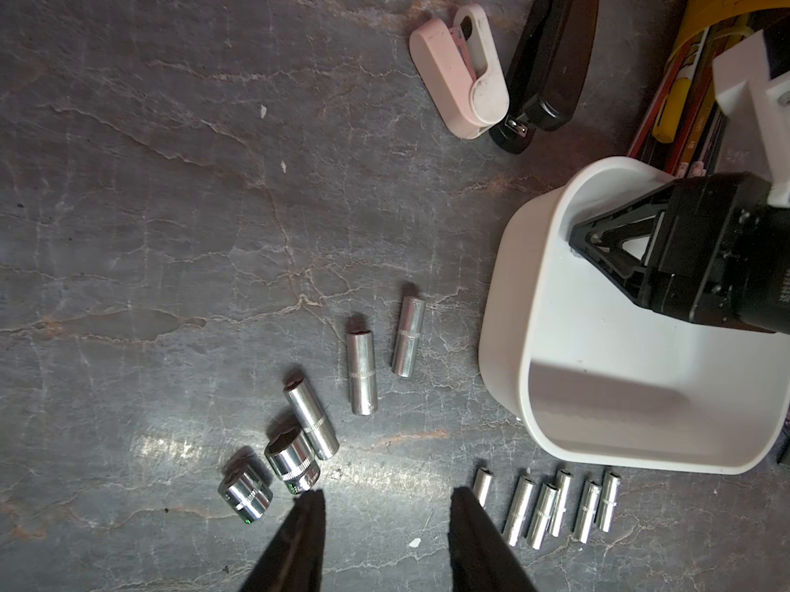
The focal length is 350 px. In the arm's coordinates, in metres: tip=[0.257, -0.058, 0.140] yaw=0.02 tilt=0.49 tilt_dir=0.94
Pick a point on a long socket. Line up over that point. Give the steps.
Long socket: at (360, 339)
Spot straight below the gripper: (321, 375)
Gap right in the image ~ 0.021 m
Gap up in the image ~ 0.023 m
Image right, in the arm's axes = (cos(yaw), sin(yaw)) = (cos(0.02), sin(0.02)) = (1.000, 0.020)
Image up, in the arm's axes = (-sin(yaw), cos(yaw)) = (-0.020, 1.000)
Move = gap right * image right + gap up * image up = 0.021 * (1.000, 0.020) + 0.023 * (-0.020, 1.000) = (0.021, 0.023) m
Target = tip + move = (0.257, -0.058) + (0.021, 0.023) = (0.278, -0.035) m
Distance to move = sqrt(0.021**2 + 0.023**2) = 0.031 m
Lined up already (within 0.02 m)? 0.031 >= 0.02, so no
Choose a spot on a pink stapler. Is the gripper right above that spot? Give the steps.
Pink stapler: at (457, 61)
Spot straight below the gripper: (321, 375)
Gap right in the image ~ 0.079 m
Gap up in the image ~ 0.175 m
Image right, in the arm's axes = (cos(yaw), sin(yaw)) = (cos(0.02), sin(0.02)) = (1.000, 0.020)
Image up, in the arm's axes = (-sin(yaw), cos(yaw)) = (-0.020, 1.000)
Move = gap right * image right + gap up * image up = 0.079 * (1.000, 0.020) + 0.175 * (-0.020, 1.000) = (0.075, 0.177) m
Target = tip + move = (0.257, -0.058) + (0.075, 0.177) = (0.332, 0.119) m
Distance to move = sqrt(0.075**2 + 0.177**2) = 0.192 m
Lined up (within 0.02 m)? 0.192 >= 0.02, so no
